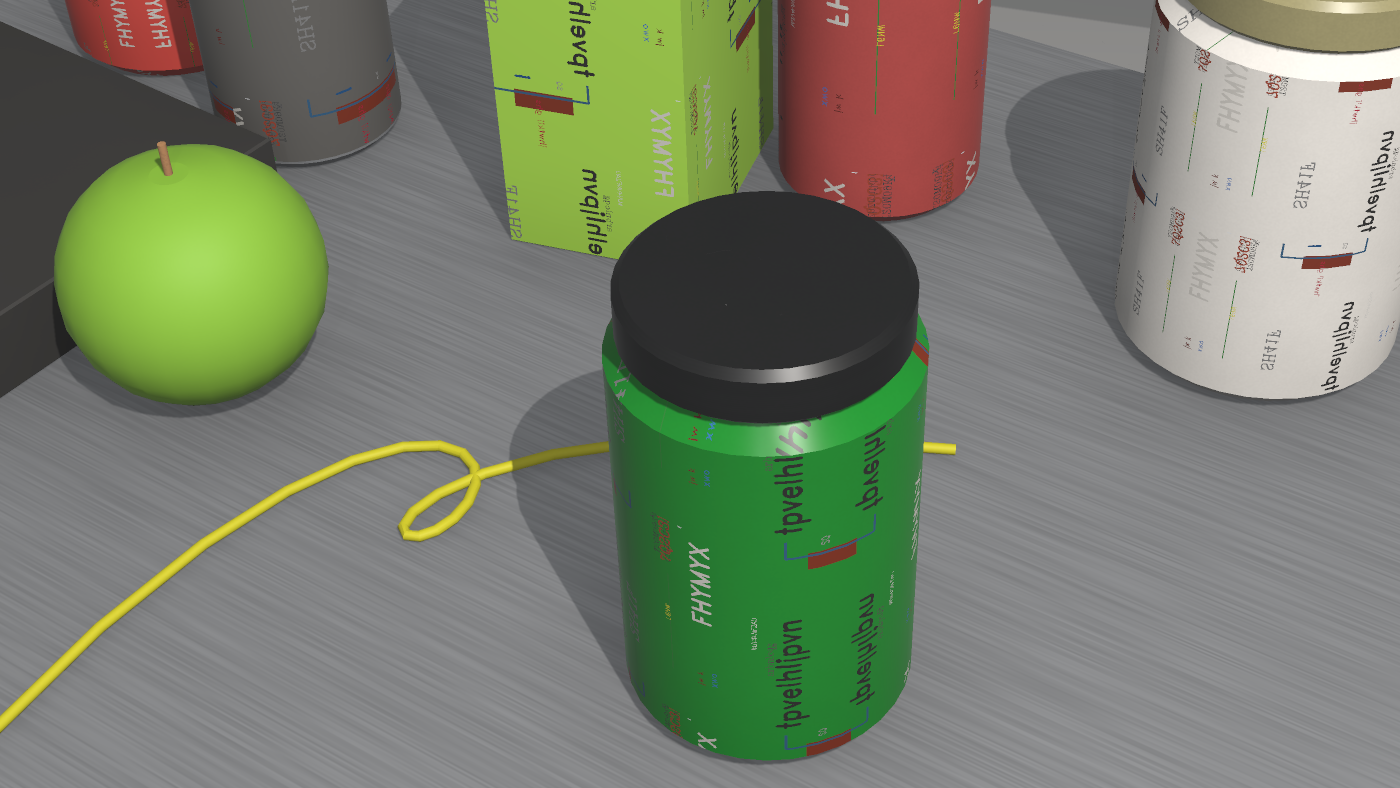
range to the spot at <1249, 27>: 0.521 m
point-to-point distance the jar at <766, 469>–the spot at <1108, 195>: 0.289 m
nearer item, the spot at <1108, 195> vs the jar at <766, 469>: the jar at <766, 469>
